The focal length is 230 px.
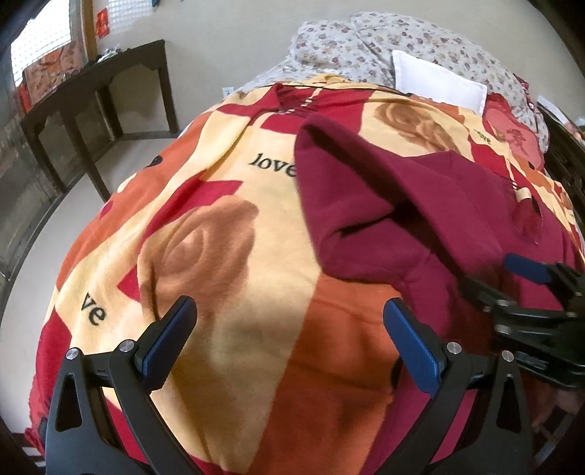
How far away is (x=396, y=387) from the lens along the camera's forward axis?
12.2cm

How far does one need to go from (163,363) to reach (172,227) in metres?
0.144

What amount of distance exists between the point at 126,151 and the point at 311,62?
1.641 m

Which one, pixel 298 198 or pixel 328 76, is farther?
pixel 328 76

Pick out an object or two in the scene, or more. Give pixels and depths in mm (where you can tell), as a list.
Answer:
- white pillow [438,84]: 525 mm
- blanket [226,255]: 167 mm
- floral quilt [402,44]
- dark wooden table [91,87]
- red cushion [512,135]

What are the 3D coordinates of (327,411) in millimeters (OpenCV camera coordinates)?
(25, 115, 115)

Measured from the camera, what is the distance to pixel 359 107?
32.3cm

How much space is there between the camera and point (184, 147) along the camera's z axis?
0.872 ft

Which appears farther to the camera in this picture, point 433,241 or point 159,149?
point 159,149

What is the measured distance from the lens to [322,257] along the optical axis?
16.6cm

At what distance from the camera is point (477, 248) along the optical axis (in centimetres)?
16.0

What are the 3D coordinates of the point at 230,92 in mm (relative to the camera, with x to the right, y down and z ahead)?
(-379, -935, 1184)

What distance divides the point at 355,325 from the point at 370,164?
5.13 inches

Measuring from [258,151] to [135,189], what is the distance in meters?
0.161

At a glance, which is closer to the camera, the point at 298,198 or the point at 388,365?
the point at 388,365

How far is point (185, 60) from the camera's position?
3.303ft

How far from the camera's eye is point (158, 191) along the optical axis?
0.219 meters

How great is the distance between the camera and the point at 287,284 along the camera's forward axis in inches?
6.44
